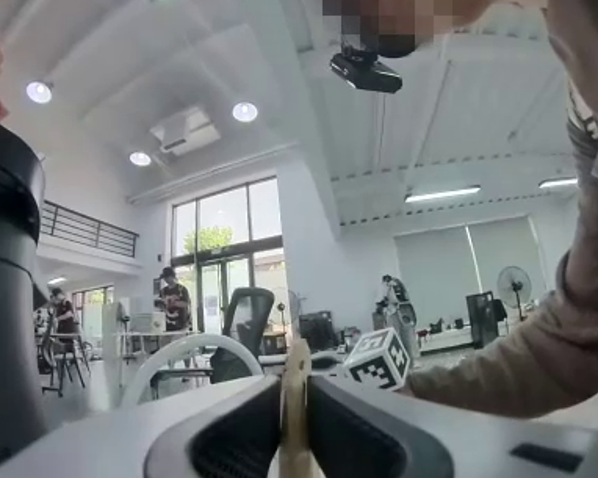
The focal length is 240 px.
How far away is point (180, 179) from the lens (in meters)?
5.586

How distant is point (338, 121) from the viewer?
7.347ft

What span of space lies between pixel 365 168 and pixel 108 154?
6339mm

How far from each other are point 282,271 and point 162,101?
4674 millimetres

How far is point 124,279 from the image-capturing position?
218.87 inches

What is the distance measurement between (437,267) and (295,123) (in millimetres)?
4245

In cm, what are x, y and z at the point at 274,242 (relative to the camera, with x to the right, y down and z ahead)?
(-54.2, 6.6, 526.1)

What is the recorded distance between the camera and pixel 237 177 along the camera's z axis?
572.5cm

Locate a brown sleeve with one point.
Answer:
[522,350]

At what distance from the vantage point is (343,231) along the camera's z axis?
498.3cm

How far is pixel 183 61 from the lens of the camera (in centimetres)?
373.5

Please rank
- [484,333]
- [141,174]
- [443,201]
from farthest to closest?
[141,174] > [443,201] > [484,333]

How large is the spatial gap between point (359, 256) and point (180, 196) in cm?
490.2

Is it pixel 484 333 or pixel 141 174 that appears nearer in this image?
pixel 484 333

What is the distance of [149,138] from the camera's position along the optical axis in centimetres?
513.5

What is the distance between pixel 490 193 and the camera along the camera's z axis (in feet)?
13.646

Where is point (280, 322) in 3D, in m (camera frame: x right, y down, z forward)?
(-0.366, 1.710, 4.653)

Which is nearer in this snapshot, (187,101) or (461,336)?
(461,336)
